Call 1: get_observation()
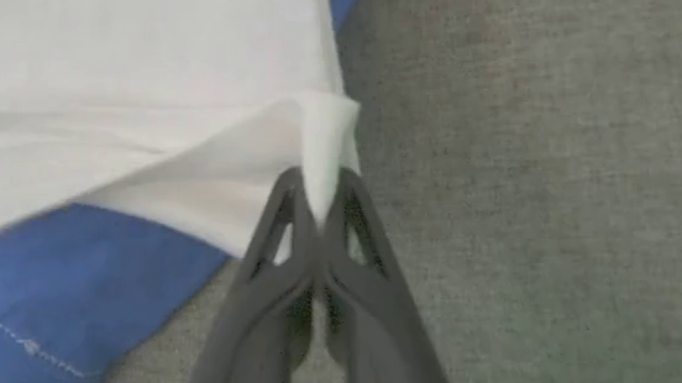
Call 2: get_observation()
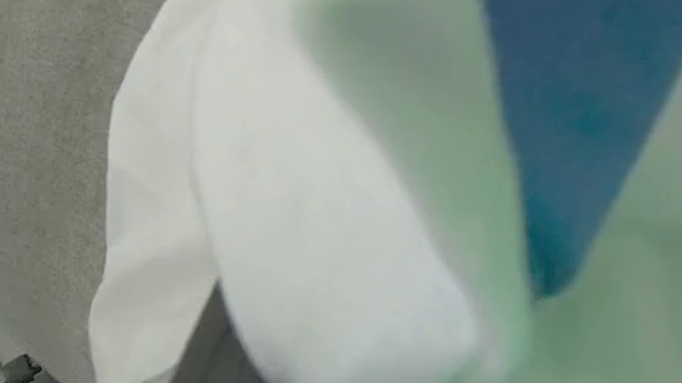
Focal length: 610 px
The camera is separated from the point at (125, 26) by 207 millimetres.
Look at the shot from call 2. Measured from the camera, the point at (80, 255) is 223 millimetres away.
